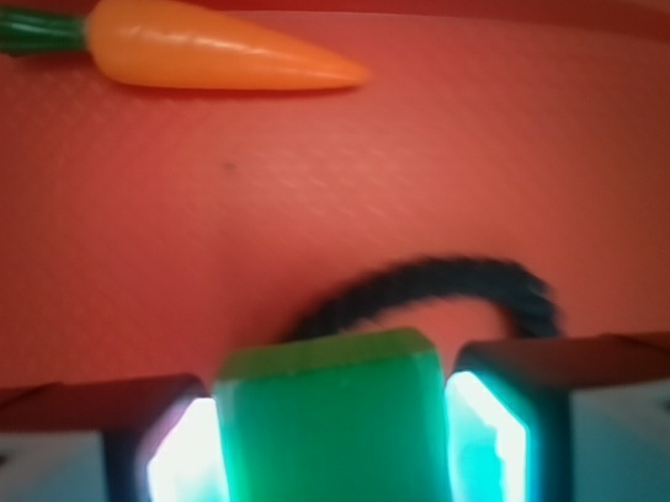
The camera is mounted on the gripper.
Q1. Between the surface at (208, 352) and the surface at (585, 181), what's the distance?
1) 0.163 meters 2) 0.320 meters
A1. 1

Q2. What's the distance from my viewpoint to the surface at (274, 241)?
1) 0.072 meters 2) 0.148 meters
A2. 2

Q3. Depth of the surface at (585, 181) from the viewer?
1) 0.161 meters 2) 0.306 meters
A3. 1

Q4. Tell me the distance between the camera and the surface at (208, 352).
1) 0.038 meters 2) 0.076 meters 3) 0.149 meters 4) 0.019 meters
A4. 3

Q5. Tell me how far into the scene the surface at (255, 5) sits, measured from the camera.
1) 0.064 meters 2) 0.133 meters
A5. 2

Q6. For this image, determine the depth of the surface at (430, 151).
1) 0.083 meters 2) 0.273 meters 3) 0.151 meters
A6. 3

Q7. The surface at (274, 241) to the surface at (440, 199), how far?
1) 0.014 meters 2) 0.024 meters 3) 0.039 meters 4) 0.064 meters
A7. 4

Q8. For this image, determine the depth of the surface at (572, 119).
1) 0.072 meters 2) 0.157 meters
A8. 2

